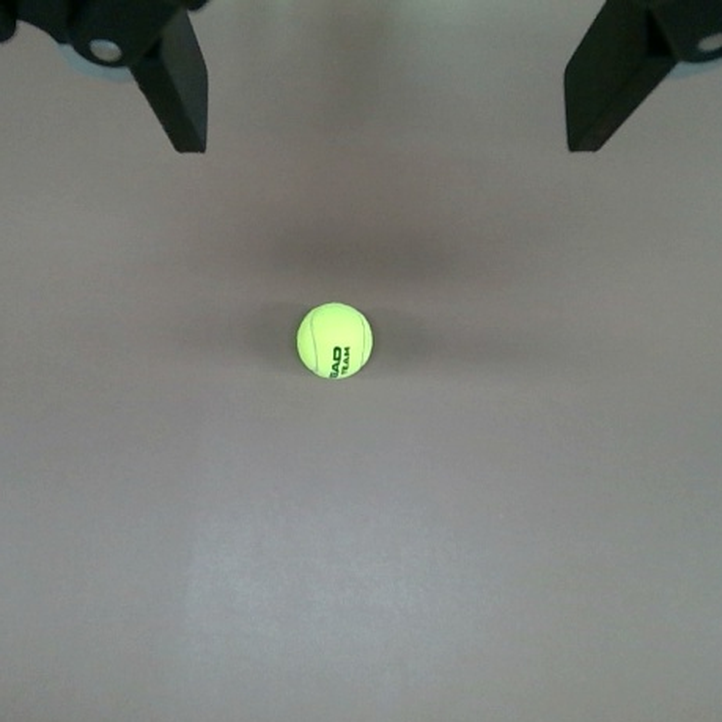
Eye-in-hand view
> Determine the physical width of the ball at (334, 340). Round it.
about 6 cm
